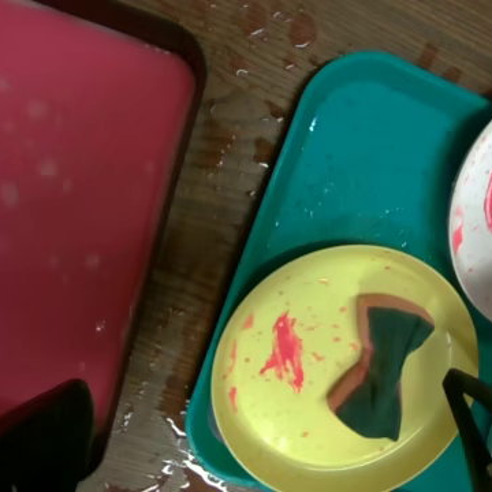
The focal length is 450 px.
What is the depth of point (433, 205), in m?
0.313
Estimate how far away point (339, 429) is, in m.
0.325
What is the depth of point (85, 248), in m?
0.275
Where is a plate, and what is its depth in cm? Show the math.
Location: (290, 346)
Edge pixels: (213, 368), (476, 368)
Apparent span = 476 - 213 = 263 px
True span: about 18.5 cm
Distance from the camera = focal length * true span / apparent span = 450 * 18.5 / 263 = 31.7 cm
